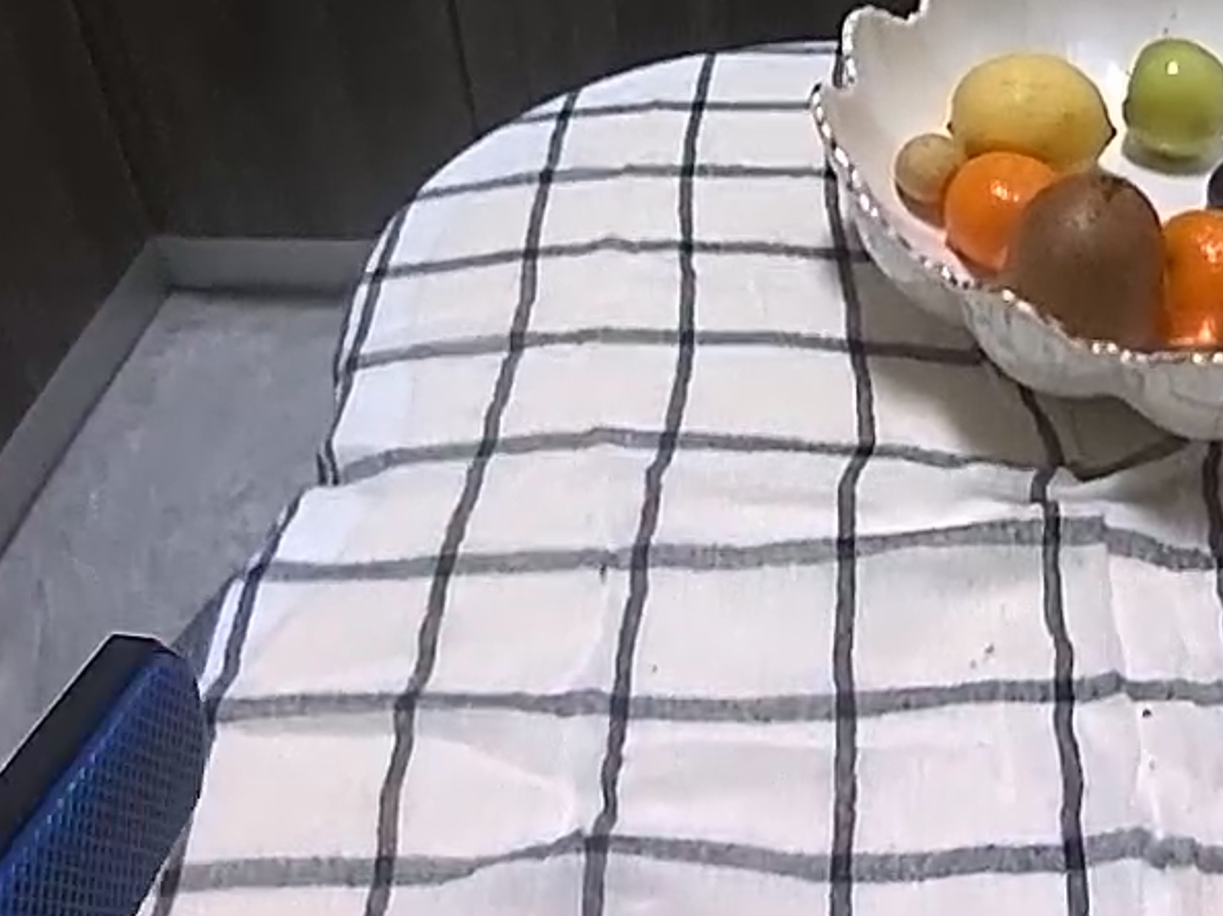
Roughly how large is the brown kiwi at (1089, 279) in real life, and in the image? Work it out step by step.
Real span ≈ 5.0 cm
Edge pixels: (1076, 335), (1113, 177)
Apparent span = sqrt((1113 - 1076)^2 + (335 - 177)^2) = 162 px
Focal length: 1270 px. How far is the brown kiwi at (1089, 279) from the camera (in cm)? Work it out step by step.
Distance = focal length * real span / apparent span = 1270 * 5.0 / 162 = 39.2 cm
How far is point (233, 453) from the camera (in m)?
1.101
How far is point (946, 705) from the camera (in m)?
0.324
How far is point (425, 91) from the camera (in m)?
1.080
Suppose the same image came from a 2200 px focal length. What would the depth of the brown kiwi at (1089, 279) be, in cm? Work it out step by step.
Distance = focal length * real span / apparent span = 2200 * 5.0 / 162 = 67.9 cm
